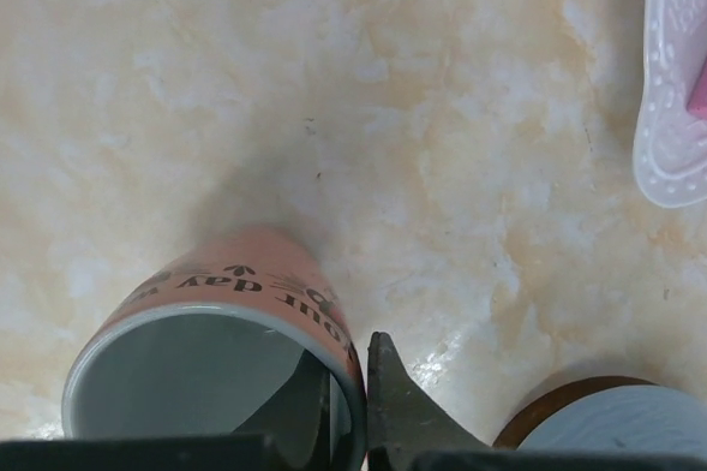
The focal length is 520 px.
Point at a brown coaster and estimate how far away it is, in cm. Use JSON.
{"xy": [545, 406], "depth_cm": 21.9}
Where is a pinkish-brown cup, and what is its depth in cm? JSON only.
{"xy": [238, 306], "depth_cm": 10.7}
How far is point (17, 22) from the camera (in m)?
0.17
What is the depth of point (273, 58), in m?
0.18
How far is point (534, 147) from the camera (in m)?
0.20
